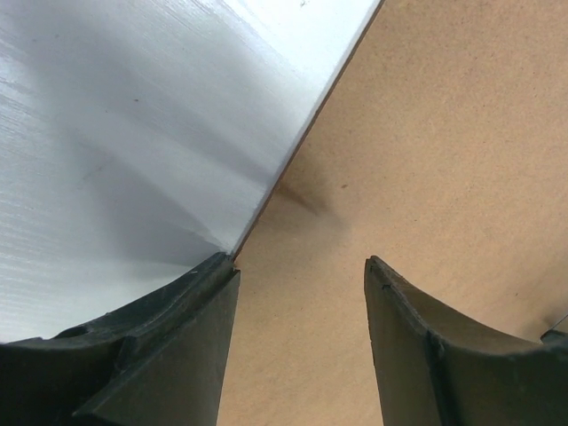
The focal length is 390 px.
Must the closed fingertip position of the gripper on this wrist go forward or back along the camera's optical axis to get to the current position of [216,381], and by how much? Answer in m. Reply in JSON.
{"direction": "back", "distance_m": 0.028}

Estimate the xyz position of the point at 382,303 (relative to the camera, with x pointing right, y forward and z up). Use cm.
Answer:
(2.8, 10.7, -2.6)

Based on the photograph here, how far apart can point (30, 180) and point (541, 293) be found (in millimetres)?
324

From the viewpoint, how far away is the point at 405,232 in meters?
0.180

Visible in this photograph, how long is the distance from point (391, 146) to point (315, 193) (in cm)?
3.5

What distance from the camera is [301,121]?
0.128 metres

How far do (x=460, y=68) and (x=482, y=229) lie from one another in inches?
3.90

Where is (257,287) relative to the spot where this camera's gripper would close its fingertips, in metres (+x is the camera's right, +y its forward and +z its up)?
(-0.017, 0.018, -0.013)

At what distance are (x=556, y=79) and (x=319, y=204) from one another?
11.6 cm

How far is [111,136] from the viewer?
0.111m

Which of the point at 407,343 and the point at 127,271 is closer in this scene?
the point at 407,343

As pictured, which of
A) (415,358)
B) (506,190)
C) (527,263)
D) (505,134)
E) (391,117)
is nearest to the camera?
(415,358)

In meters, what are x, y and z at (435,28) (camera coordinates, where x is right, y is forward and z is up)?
(0.051, 0.124, 0.061)

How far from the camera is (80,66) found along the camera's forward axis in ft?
0.325

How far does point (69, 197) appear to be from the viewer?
11.7 centimetres

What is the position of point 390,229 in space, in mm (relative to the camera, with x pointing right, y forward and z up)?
(49, 175, -8)

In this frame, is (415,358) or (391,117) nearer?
(415,358)

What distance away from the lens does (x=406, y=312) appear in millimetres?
86

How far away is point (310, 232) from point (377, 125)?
50 mm

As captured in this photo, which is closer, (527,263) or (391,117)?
(391,117)

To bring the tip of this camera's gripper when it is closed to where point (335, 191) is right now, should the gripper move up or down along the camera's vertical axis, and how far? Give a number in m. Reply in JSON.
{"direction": "up", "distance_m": 0.027}

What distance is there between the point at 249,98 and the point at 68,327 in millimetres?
106

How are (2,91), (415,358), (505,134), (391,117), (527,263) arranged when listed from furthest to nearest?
1. (527,263)
2. (505,134)
3. (391,117)
4. (2,91)
5. (415,358)

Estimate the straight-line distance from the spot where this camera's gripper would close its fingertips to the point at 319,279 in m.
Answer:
0.032

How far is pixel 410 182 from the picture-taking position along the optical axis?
0.161 metres

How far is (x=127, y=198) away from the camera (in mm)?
123

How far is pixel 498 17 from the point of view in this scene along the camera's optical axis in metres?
0.129
